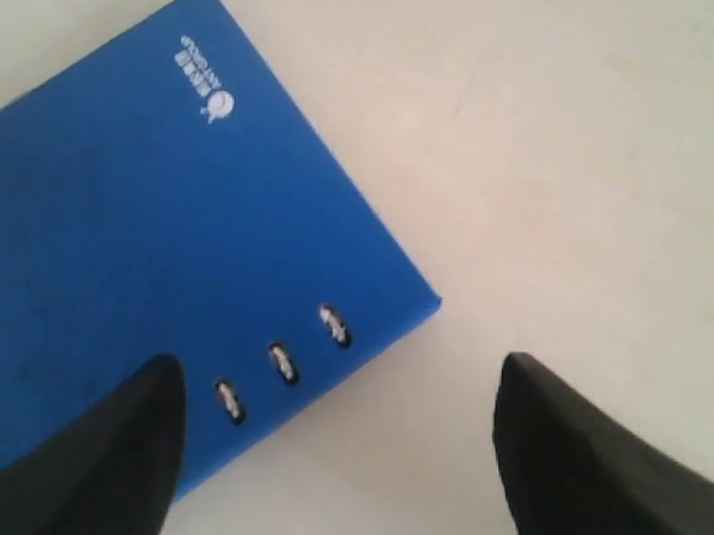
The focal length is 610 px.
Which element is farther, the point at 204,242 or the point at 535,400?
the point at 204,242

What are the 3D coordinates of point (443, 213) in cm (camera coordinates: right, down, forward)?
(3.1, -1.9, 21.9)

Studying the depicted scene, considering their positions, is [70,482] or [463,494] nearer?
[70,482]

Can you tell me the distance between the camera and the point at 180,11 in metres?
0.225

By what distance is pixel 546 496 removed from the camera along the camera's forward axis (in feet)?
0.290

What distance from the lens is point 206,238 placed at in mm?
198

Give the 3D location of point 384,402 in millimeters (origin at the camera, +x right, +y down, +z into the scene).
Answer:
(9, 45, 205)

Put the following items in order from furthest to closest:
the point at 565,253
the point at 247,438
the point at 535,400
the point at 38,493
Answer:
the point at 565,253 → the point at 247,438 → the point at 535,400 → the point at 38,493

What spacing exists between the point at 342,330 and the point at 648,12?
17.3 cm

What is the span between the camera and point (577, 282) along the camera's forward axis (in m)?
0.212

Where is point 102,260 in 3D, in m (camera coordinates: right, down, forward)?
(-0.083, -0.002, 0.197)

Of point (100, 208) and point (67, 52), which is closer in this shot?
point (100, 208)

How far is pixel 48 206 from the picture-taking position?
0.204 metres

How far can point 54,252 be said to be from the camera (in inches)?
7.84

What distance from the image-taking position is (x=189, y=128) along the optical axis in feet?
0.686

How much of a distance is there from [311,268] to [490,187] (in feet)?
0.245

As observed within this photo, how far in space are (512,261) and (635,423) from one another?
63mm

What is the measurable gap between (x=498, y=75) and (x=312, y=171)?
8.5cm

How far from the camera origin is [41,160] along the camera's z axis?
0.685 feet

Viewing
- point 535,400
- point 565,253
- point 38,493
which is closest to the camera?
point 38,493

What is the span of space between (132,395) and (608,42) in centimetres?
21.6

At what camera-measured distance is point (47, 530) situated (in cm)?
6.5

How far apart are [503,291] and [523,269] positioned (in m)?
0.011
